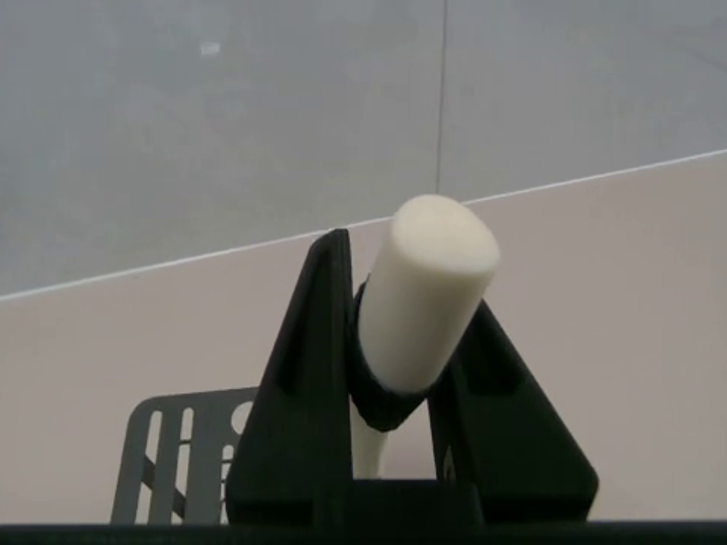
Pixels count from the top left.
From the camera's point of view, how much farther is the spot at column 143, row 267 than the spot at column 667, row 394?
0.167 m
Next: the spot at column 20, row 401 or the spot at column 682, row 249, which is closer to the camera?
the spot at column 20, row 401
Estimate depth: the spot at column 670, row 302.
0.535 m
